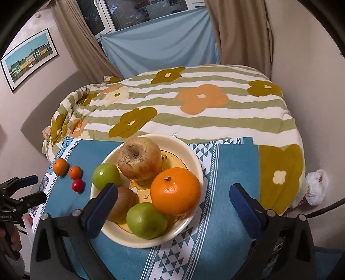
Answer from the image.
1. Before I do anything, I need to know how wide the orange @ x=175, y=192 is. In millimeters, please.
58 mm
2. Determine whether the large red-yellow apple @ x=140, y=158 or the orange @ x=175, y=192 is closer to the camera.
the orange
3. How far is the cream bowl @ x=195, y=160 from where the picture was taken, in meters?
0.193 m
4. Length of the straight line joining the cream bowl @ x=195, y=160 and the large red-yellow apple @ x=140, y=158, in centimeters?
8.0 cm
